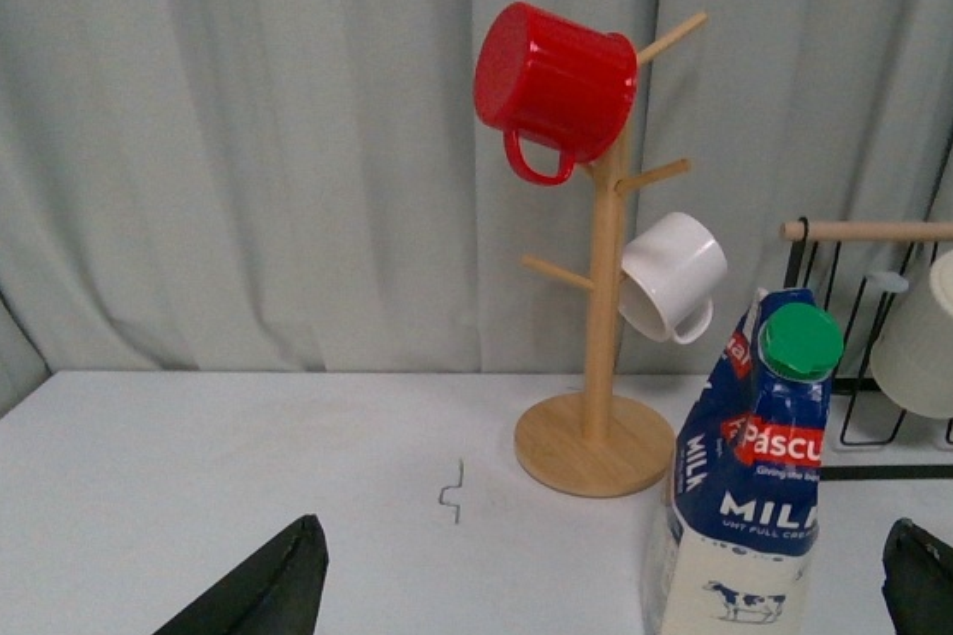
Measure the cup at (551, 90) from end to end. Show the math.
Real span ≈ 8.4 cm
Edge pixels: (523, 177), (574, 23)
Span in the image = √((574 − 523)² + (177 − 23)²) = 162 px
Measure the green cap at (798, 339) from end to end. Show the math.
Real span ≈ 3.1 cm
Edge pixels: (773, 314), (829, 370)
Span in the image = √((829 − 773)² + (370 − 314)²) = 79 px
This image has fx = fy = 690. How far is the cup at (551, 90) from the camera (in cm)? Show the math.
Distance from the camera = focal length × real span / span in the image = 690 × 8.4 / 162 = 35.8 cm
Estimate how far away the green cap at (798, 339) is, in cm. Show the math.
Distance from the camera = focal length × real span / span in the image = 690 × 3.1 / 79 = 27.1 cm
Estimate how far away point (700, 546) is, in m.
0.317
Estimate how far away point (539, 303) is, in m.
0.580
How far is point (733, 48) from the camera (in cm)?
45.8
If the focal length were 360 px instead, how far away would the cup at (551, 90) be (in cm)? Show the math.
Distance from the camera = focal length × real span / span in the image = 360 × 8.4 / 162 = 18.7 cm
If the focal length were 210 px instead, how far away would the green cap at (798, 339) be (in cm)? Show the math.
Distance from the camera = focal length × real span / span in the image = 210 × 3.1 / 79 = 8.2 cm
